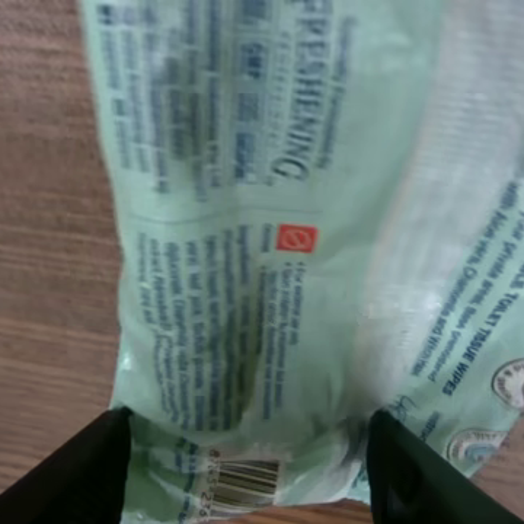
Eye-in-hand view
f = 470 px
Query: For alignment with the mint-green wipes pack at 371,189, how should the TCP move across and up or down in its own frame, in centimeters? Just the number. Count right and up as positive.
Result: (2, 5)
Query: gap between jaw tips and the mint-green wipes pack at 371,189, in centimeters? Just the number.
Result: 5
